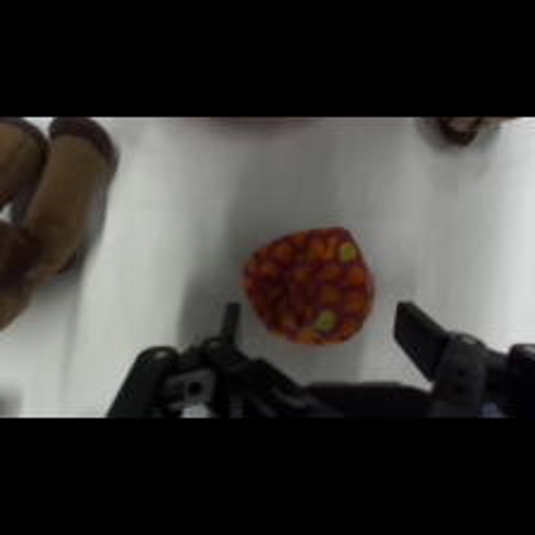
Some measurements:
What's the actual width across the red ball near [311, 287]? Approx. 64 mm
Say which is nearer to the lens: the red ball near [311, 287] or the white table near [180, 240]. The red ball
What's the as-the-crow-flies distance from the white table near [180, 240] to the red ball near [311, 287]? Approx. 94 mm
